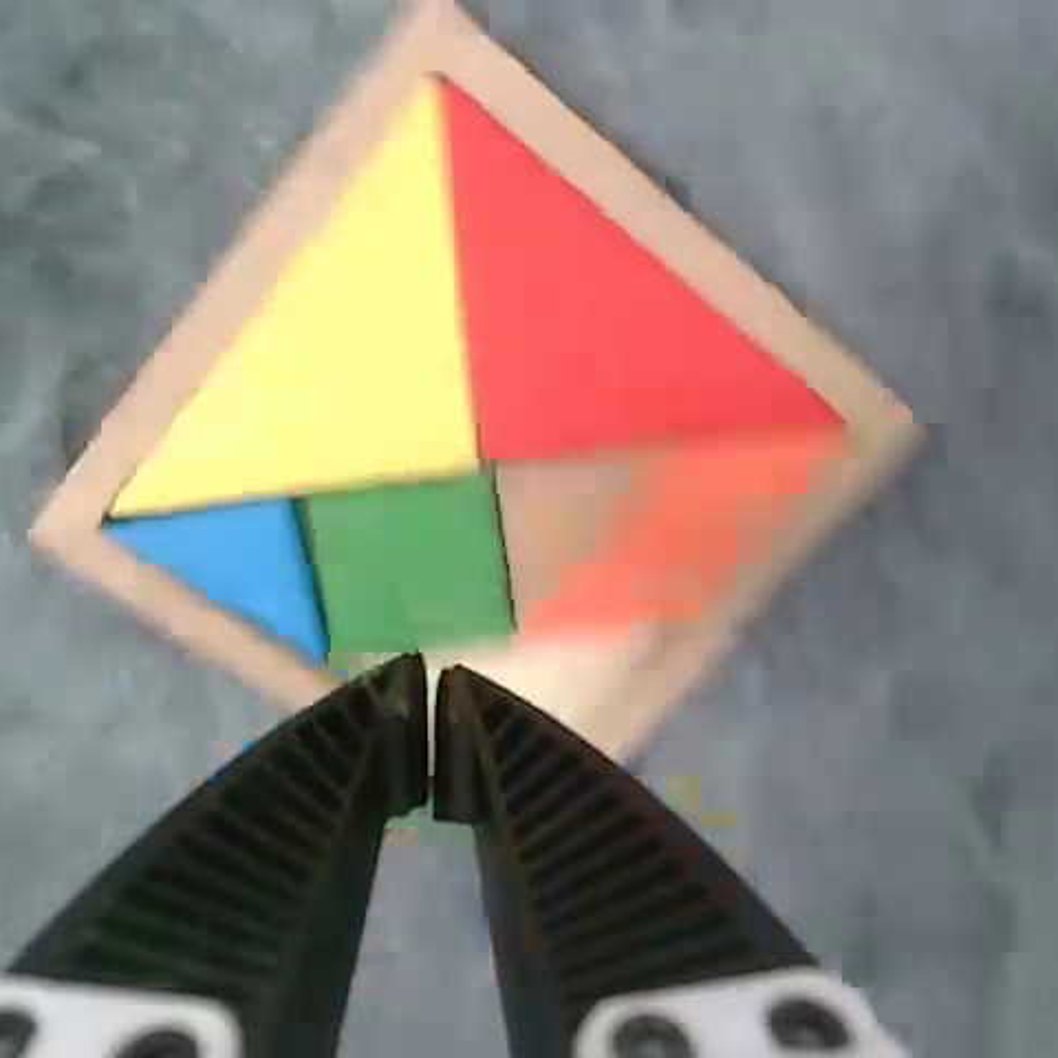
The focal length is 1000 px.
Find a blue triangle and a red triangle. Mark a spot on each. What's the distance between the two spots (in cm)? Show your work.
Blue triangle: at (236, 556), depth ~ 20.1 cm
Red triangle: at (600, 353), depth ~ 19.4 cm
Difference across the image ~ 8.2 cm
Depth difference = 20.1 - 19.4 = 0.7 cm
Total distance = sqrt(difference across the image**2 + depth difference**2) = sqrt(8.2**2 + 0.7**2) = 8.2 cm
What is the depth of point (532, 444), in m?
0.198
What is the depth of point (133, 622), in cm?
20.7
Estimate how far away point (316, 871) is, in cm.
9.0
